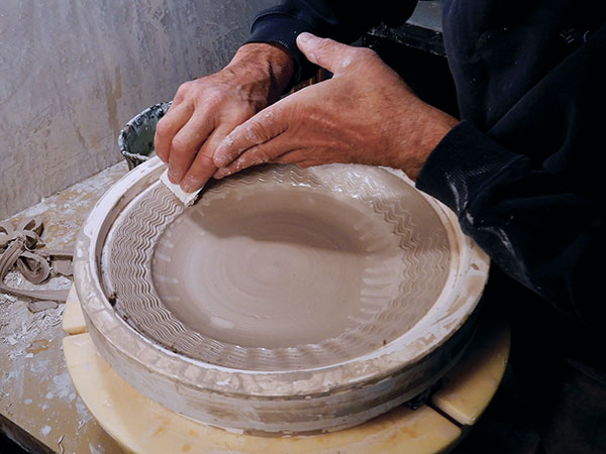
[INFO] measured depth of the plaster mold at 278,295 (m): 0.699
[INFO] depth to the spot at 561,28 (m): 0.611
[INFO] nearer item, the spot at 243,240 vs the spot at 551,106: spot at 551,106
[INFO] the spot at 417,245 depth (m): 0.726
